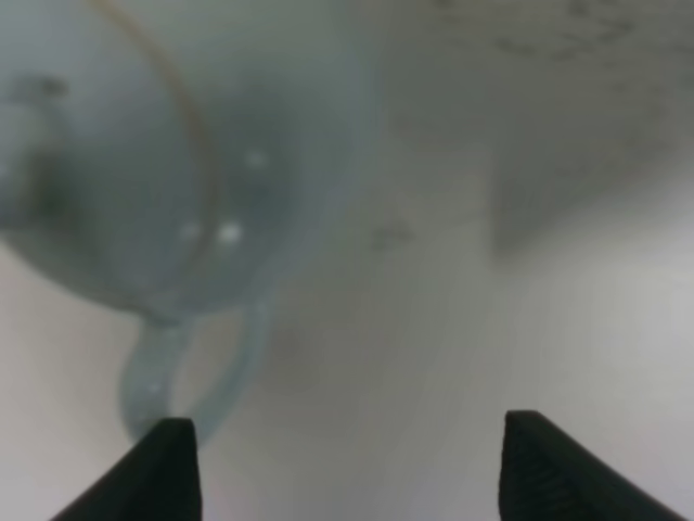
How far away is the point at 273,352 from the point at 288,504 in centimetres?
6.4

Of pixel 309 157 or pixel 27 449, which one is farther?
pixel 27 449

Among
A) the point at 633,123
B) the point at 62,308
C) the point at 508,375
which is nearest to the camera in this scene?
the point at 633,123

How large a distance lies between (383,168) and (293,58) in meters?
0.033

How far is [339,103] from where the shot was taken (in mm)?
157

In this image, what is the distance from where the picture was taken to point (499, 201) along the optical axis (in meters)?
0.155

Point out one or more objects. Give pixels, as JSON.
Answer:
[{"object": "blue porcelain teapot", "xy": [164, 152]}]

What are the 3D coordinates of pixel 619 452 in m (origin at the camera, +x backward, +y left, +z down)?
(-0.175, -0.070, 0.049)

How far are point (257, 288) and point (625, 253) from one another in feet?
0.325

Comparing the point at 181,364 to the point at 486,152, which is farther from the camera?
the point at 181,364

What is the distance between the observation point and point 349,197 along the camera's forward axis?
6.60 inches

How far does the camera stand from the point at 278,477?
227 millimetres

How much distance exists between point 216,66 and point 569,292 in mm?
102

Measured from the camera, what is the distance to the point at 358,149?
0.161 m

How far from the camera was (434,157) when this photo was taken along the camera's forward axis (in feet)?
0.509

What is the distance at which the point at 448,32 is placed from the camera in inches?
5.56

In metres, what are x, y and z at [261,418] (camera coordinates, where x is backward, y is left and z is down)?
(-0.217, 0.030, 0.050)

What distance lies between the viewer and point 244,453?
22.8 centimetres
